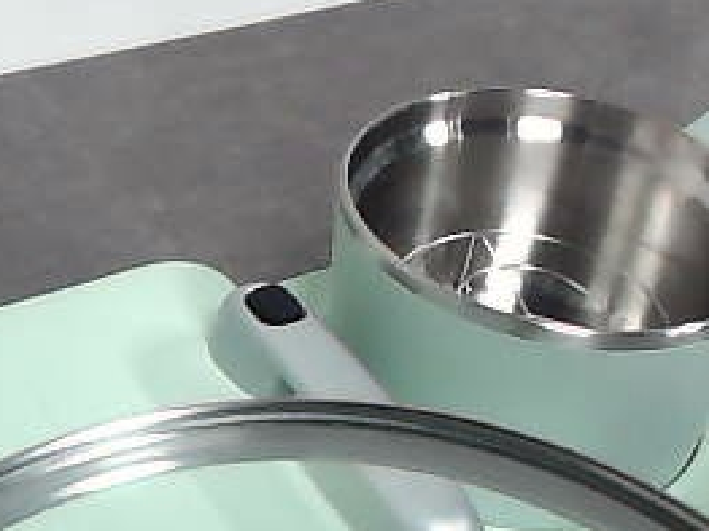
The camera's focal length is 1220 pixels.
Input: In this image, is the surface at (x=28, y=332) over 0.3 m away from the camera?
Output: yes
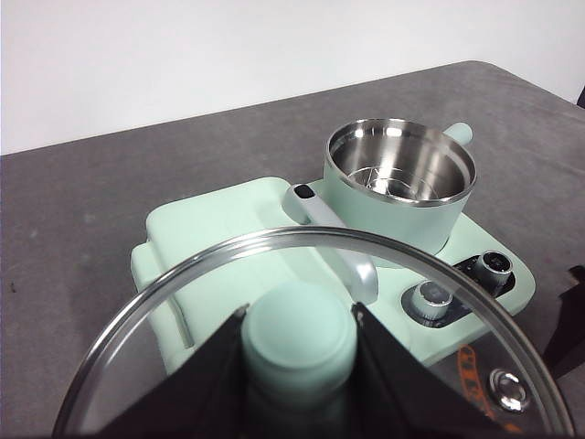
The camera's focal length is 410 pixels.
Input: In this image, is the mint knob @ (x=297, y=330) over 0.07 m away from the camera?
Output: yes
